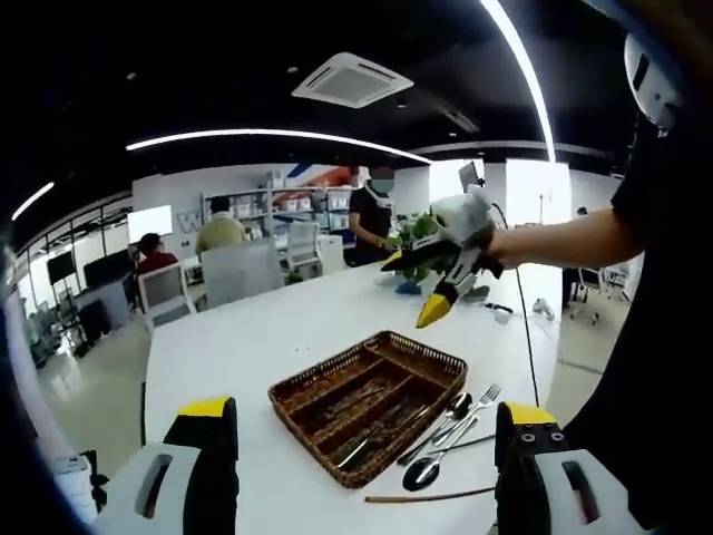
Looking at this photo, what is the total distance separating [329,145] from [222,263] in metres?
4.58

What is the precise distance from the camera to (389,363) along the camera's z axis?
0.50 metres

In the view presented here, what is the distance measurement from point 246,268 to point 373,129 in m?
4.00

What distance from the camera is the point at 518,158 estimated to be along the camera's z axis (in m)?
3.81

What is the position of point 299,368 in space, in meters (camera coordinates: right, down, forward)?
(-0.175, 0.198, 0.540)

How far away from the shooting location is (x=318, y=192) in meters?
4.81

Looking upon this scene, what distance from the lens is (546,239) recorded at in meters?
0.25

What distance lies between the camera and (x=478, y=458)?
0.28 meters

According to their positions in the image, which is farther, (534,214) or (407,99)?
(534,214)

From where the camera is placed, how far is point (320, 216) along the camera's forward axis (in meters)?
4.73

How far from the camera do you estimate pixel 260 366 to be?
0.54 m

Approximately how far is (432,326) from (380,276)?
588 mm

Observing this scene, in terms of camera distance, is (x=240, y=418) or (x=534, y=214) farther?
(x=534, y=214)

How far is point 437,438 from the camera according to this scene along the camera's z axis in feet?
1.11

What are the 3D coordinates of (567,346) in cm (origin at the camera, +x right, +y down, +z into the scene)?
(198.8, 57.9, 168.1)

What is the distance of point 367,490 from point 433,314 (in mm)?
278

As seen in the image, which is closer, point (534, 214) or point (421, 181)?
point (534, 214)
